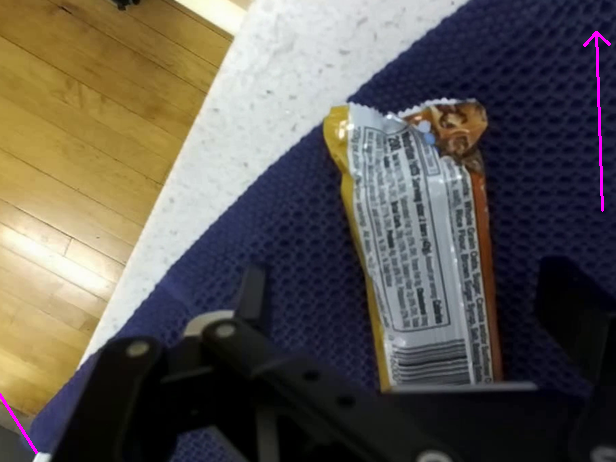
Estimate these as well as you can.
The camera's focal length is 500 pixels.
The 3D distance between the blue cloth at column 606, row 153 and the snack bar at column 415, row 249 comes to 71 mm.
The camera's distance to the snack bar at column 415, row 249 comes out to 149 mm.
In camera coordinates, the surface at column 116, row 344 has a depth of 109 mm.
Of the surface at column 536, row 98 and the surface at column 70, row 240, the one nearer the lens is the surface at column 536, row 98.
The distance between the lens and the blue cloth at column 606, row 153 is 158 mm.
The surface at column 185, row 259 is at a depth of 185 mm.
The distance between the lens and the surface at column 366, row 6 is 154 mm.
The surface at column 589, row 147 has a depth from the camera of 159 mm.
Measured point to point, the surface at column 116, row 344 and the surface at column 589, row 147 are 151 mm apart.
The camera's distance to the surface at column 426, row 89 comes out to 156 mm.
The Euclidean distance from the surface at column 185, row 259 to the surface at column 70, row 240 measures 1126 mm.
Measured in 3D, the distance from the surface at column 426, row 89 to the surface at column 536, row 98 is 34 mm.
